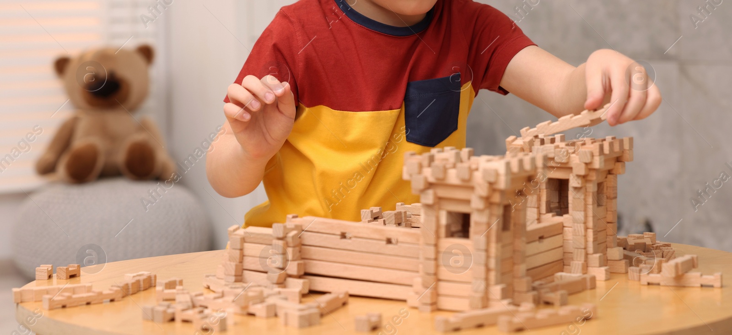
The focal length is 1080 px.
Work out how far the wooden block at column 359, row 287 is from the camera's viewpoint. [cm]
Estimated at 109.8 centimeters.
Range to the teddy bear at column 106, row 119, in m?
The depth is 2.523 meters.
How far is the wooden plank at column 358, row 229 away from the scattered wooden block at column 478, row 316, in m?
That's roughly 0.166 meters.
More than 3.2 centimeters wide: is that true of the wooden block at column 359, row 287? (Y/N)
N
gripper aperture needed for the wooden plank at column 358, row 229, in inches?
Maybe 0.6 inches.
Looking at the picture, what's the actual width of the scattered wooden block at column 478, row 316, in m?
0.016 meters, roughly.
